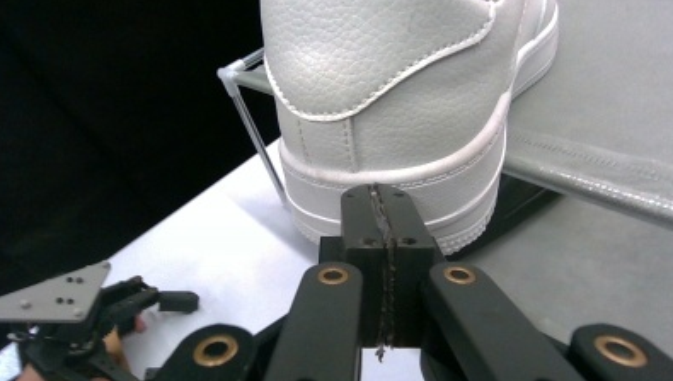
**Question:** camera to the spot at (334, 133) distance pls
Spell it out.
**Answer:** twelve centimetres

**Question:** As seen in the photo, which lies farther from the camera: the spot at (254, 181) or the spot at (60, 72)?
**Answer:** the spot at (60, 72)

**Question:** Given 43 centimetres, is the spot at (2, 187) nearer the camera than that? Answer yes or no.
**Answer:** no

**Question:** Is the spot at (569, 17) less than 50 centimetres out from the lens? Answer yes or no.
**Answer:** yes

